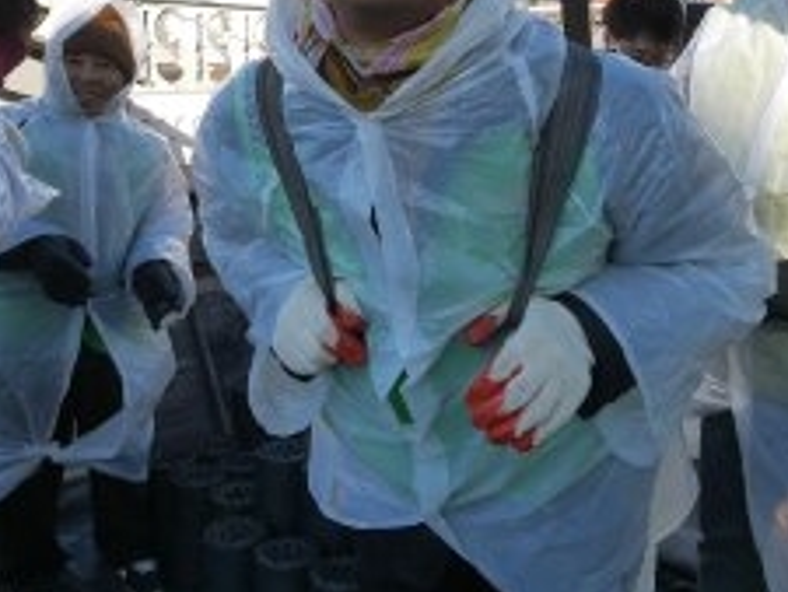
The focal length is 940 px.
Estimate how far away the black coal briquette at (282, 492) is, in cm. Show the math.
Opposite edges: (279, 438), (286, 536)
Real size ≈ 28.7 cm
Apparent size = √((286 - 279)² + (536 - 438)²) = 98 px
Depth = focal length · real size / apparent size = 940 · 28.7 / 98 = 275.3 cm
